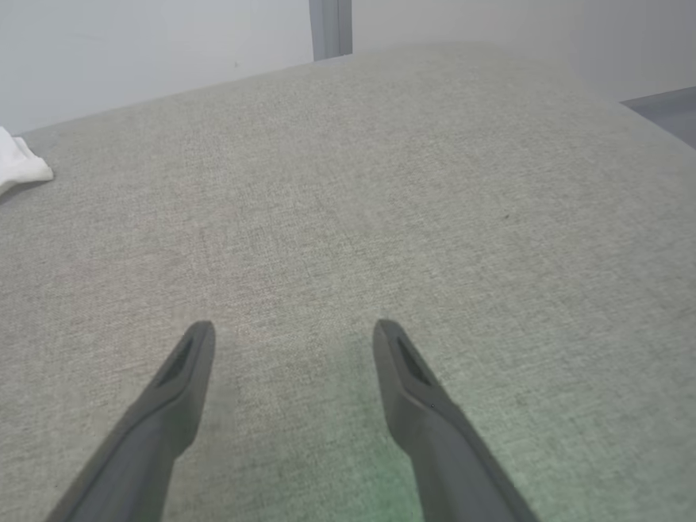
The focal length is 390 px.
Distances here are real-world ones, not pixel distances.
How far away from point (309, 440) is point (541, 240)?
0.404 ft

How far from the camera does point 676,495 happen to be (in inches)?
4.51

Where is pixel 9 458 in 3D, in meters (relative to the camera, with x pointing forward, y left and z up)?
(0.106, 0.106, -0.063)

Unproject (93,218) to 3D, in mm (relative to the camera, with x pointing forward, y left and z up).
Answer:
(177, 125, 21)

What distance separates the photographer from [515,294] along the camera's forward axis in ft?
0.51

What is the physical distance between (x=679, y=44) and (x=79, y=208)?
98.0cm

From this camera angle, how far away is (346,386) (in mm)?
126

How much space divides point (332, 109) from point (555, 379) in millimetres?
189

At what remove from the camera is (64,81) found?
389 mm

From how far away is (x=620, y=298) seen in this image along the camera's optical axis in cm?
15.6

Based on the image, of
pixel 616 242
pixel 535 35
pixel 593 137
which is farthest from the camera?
pixel 535 35

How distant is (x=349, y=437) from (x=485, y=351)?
0.178 feet

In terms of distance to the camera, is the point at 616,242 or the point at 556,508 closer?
the point at 556,508

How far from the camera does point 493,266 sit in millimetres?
162

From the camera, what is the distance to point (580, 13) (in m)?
0.64

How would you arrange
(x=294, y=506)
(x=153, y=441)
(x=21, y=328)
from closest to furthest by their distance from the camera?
1. (x=153, y=441)
2. (x=294, y=506)
3. (x=21, y=328)

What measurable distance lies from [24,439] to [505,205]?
0.21m

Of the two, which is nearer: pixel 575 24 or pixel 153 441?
pixel 153 441

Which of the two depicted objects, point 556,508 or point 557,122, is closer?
point 556,508

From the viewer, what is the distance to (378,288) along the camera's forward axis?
0.501 feet

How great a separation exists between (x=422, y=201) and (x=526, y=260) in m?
0.05

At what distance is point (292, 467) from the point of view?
11.0cm

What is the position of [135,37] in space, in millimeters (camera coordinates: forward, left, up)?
(394, 230, 246)
